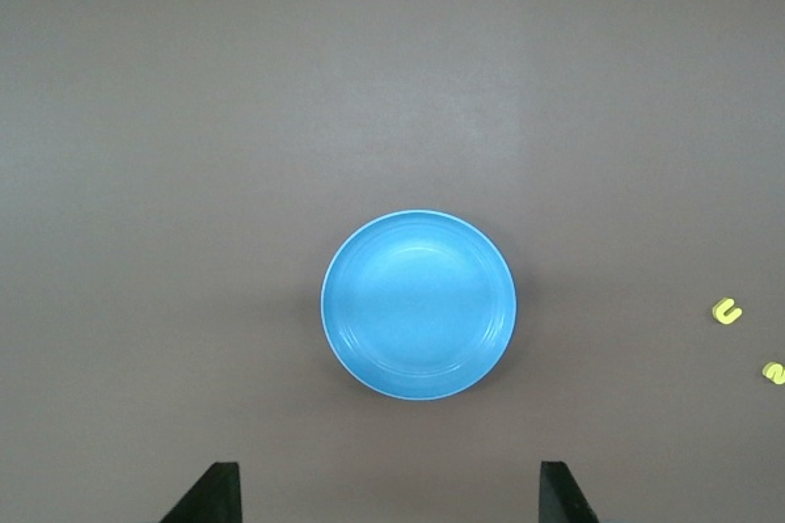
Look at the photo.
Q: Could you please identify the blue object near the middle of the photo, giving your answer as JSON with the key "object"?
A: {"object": "plate"}
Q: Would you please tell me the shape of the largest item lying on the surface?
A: Round
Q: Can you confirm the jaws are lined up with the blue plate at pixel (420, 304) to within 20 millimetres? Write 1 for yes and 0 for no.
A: 1
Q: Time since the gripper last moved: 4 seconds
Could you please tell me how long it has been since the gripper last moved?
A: 4 seconds
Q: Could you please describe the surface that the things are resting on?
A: They are resting on a plain, smooth, greyish-brown surface.
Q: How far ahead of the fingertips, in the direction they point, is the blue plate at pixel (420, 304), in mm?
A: 373
